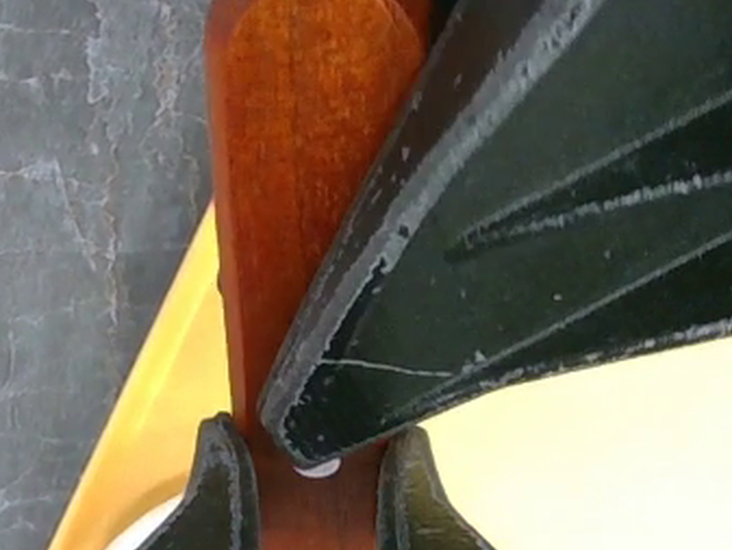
Does the yellow board at pixel (x=707, y=501) lie beyond 0.13 metres of the camera?
Options: Yes | No
Answer: Yes
Compute the depth difference, pixel (x=431, y=427) minus the knife at pixel (x=316, y=90).
Options: 0.328 metres | 0.190 metres
Answer: 0.190 metres
I need the depth offset of pixel (x=604, y=505) relative to pixel (x=383, y=118), please.
Options: 0.042 metres | 0.090 metres | 0.194 metres | 0.417 metres
Answer: 0.194 metres
Is pixel (x=118, y=218) or is pixel (x=307, y=433) the farther one from the camera?
Options: pixel (x=118, y=218) | pixel (x=307, y=433)
Answer: pixel (x=118, y=218)
